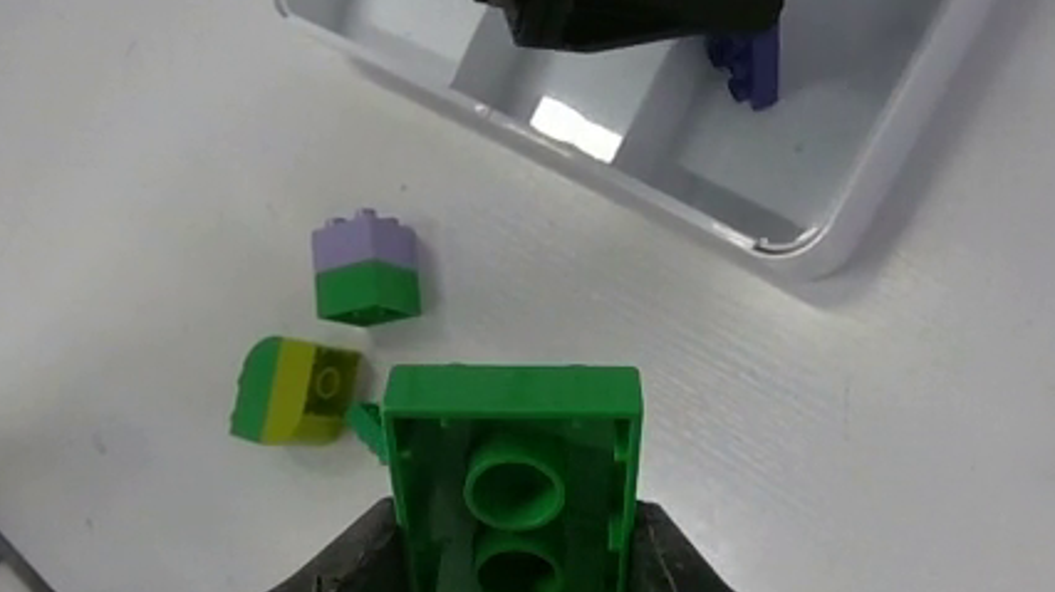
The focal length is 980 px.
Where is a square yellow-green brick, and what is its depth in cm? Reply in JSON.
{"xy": [295, 382], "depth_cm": 41.2}
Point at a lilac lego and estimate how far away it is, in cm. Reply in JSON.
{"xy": [367, 239], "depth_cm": 40.0}
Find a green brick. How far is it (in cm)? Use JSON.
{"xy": [516, 461], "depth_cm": 12.3}
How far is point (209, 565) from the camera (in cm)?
47.0
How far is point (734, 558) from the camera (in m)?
0.35
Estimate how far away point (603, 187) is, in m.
0.38
